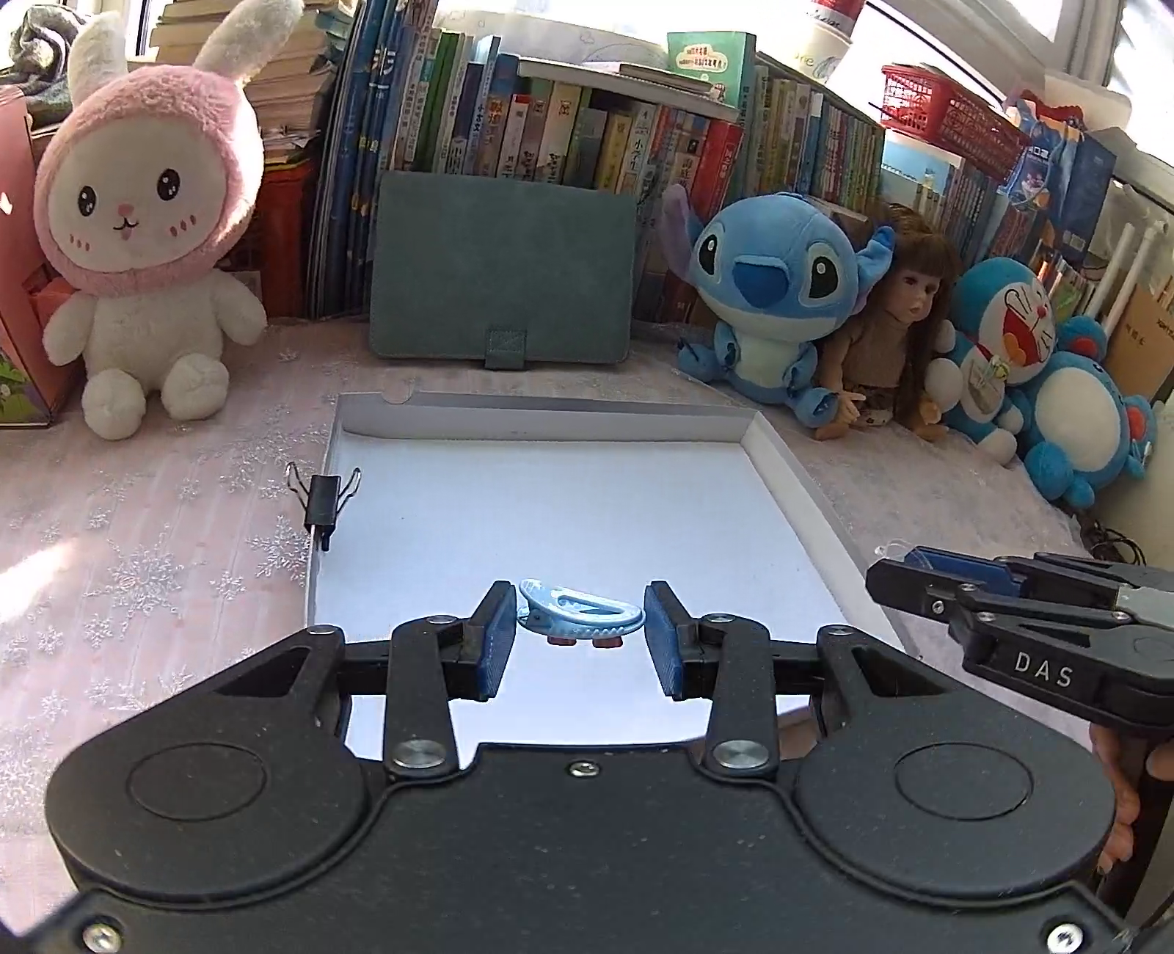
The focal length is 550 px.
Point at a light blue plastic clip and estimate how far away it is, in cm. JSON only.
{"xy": [580, 613], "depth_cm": 15.3}
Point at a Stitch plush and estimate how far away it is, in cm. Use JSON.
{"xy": [771, 294], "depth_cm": 39.9}
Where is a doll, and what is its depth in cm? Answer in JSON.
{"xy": [899, 331], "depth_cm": 48.0}
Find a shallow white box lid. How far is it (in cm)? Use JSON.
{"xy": [778, 470], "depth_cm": 37.6}
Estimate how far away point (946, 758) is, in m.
0.050
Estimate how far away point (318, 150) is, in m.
0.346
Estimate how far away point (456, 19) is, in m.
0.445
